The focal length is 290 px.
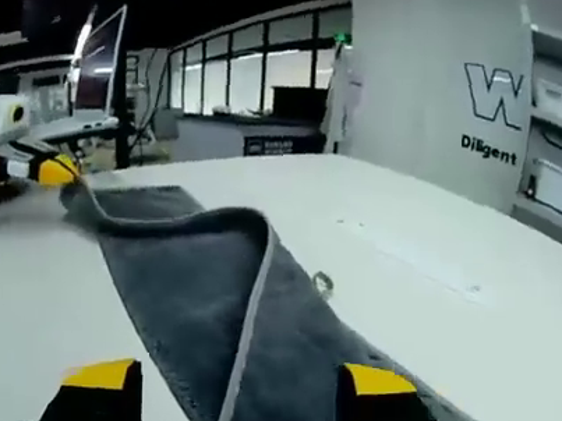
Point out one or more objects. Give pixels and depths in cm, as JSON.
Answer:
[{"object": "monitor", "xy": [98, 59], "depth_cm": 50.2}, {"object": "towel", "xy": [202, 268], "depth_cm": 27.7}]

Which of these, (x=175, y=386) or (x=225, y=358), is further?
(x=225, y=358)

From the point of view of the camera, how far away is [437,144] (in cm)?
230.2

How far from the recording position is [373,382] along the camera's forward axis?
0.086 meters

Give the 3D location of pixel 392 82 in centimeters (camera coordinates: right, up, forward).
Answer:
(106.0, 117.0, 241.1)

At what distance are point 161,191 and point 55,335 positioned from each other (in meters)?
0.350

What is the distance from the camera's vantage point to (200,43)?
5506 millimetres

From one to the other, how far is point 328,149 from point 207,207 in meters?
2.342

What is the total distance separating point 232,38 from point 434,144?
4216 millimetres

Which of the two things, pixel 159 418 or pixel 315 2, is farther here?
pixel 315 2

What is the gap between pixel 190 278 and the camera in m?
0.260

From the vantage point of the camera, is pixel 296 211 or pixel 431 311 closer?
pixel 431 311

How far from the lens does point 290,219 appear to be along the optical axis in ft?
1.450

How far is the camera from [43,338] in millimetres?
153

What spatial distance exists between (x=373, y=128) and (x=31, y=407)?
113.13 inches

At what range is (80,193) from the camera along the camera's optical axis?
1.041 feet

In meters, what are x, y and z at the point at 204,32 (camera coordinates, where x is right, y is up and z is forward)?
(-1.398, 3.672, 5.097)

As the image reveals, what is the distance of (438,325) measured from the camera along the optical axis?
24.1 centimetres
